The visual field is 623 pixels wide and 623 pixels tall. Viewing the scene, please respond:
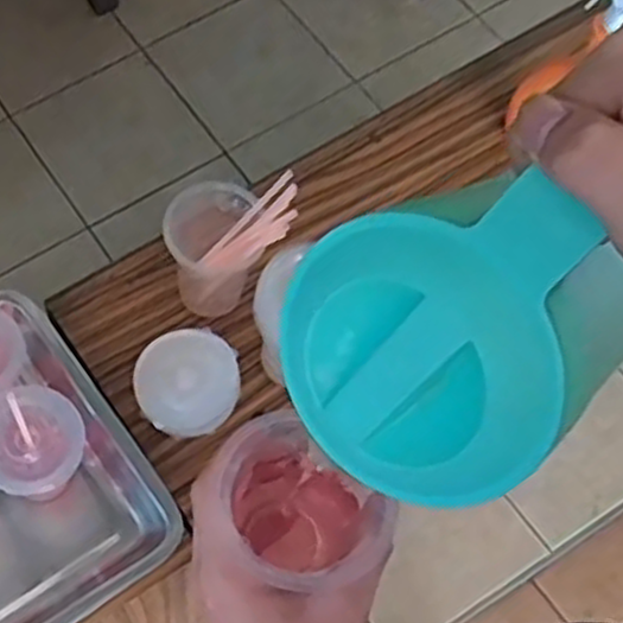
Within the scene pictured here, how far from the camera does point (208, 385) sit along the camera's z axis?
0.78 m

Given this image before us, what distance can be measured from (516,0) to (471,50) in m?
0.12

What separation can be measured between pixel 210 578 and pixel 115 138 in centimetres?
123.6

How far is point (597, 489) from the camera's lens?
1417mm

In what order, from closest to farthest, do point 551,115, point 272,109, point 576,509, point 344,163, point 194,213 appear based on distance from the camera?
point 551,115, point 194,213, point 344,163, point 576,509, point 272,109

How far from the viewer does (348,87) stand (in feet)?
5.74

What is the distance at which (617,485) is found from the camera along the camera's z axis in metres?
1.43

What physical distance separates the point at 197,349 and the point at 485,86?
0.41m

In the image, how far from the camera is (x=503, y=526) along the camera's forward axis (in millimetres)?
1372

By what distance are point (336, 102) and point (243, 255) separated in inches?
40.92

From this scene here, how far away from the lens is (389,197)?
3.114 feet

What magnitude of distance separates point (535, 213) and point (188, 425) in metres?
0.51

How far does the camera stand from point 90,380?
30.50 inches

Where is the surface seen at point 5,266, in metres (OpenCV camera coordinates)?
(-0.545, -0.083, 1.527)

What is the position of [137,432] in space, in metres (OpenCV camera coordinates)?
(-0.155, 0.108, 0.770)

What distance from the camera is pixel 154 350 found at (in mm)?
781

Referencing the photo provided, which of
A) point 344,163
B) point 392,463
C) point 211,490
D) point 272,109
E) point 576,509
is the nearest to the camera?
point 392,463

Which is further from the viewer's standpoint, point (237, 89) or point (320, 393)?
point (237, 89)

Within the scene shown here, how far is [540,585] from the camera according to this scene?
148.8 centimetres

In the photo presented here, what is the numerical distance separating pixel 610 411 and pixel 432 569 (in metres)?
0.41

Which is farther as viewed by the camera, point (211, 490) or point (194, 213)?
point (194, 213)

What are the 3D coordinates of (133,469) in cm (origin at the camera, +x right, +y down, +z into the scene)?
(-15.2, 13.5, 73.4)

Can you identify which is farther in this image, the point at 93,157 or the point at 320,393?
the point at 93,157
